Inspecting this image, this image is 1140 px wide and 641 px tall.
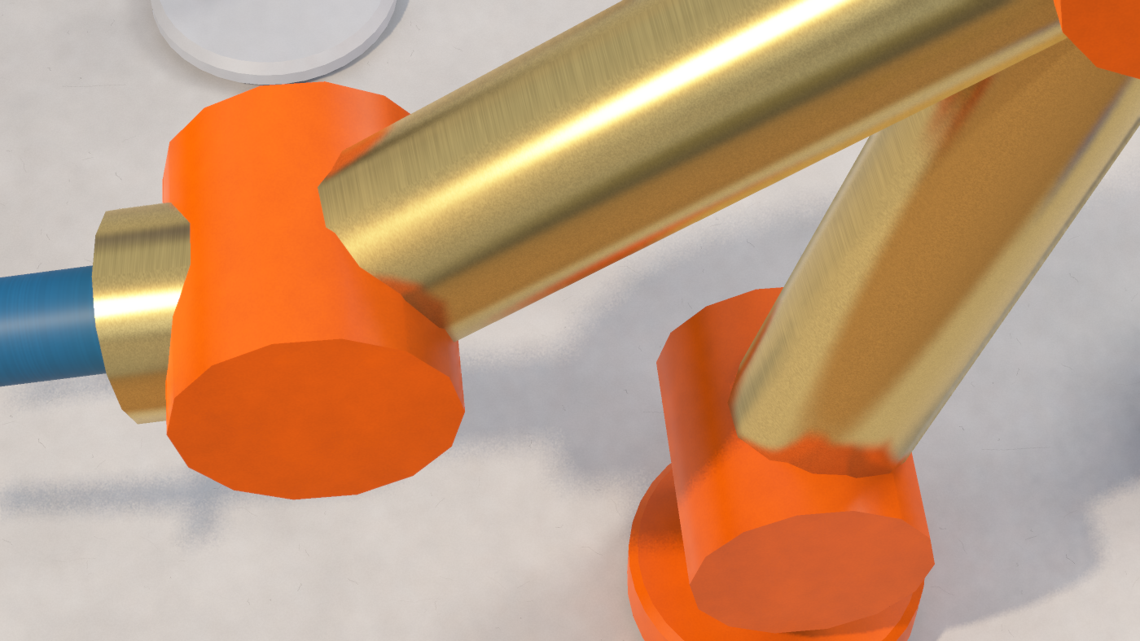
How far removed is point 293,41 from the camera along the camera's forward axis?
1.383m

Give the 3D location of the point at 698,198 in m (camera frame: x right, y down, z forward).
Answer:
(0.044, -0.042, 0.863)

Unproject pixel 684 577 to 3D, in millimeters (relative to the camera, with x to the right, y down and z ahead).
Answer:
(54, 121, 1175)

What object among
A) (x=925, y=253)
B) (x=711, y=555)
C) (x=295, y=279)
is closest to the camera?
(x=295, y=279)

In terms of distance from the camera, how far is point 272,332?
86.3cm

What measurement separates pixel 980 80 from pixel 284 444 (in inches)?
11.10

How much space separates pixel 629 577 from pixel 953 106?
37.3cm

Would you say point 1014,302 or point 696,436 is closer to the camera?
point 1014,302

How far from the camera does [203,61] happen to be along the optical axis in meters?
1.380

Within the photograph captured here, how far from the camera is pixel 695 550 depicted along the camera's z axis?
1.075 meters

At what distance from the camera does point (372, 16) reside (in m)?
1.394

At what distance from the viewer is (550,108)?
2.814ft

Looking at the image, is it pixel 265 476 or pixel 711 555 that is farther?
pixel 711 555

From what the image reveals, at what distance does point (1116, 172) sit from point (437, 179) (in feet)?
1.952

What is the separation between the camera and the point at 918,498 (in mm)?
1077

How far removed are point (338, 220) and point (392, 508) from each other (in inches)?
14.56

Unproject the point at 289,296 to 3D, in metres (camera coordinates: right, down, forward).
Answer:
(-0.097, -0.008, 0.872)

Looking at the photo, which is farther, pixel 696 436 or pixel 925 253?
pixel 696 436

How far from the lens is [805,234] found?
4.374 ft

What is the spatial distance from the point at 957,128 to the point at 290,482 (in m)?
0.278

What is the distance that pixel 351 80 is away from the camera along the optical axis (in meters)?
1.391

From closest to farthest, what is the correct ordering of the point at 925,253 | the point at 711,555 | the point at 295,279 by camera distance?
1. the point at 295,279
2. the point at 925,253
3. the point at 711,555

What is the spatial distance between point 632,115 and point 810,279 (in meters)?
0.179
